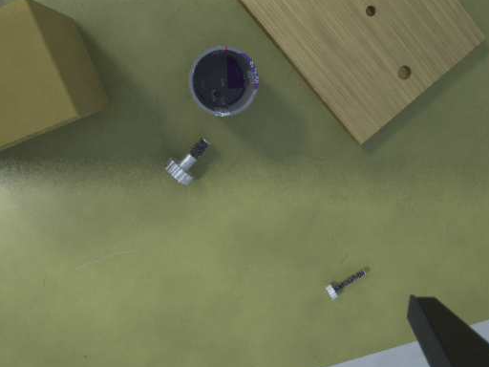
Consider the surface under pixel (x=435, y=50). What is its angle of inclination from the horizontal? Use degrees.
0
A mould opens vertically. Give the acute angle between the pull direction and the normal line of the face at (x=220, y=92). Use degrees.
0
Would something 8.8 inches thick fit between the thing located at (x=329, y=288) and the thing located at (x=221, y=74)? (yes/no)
No
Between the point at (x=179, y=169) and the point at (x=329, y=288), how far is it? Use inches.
4.9
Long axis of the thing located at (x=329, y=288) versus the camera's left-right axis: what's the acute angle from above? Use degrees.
31
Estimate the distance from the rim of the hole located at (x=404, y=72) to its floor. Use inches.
0.3
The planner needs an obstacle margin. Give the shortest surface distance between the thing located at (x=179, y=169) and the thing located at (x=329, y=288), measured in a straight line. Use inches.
4.4
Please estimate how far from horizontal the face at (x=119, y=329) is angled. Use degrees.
0
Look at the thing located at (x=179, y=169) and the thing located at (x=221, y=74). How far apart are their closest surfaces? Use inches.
0.7
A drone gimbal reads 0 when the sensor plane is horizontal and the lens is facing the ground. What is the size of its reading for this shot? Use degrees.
13
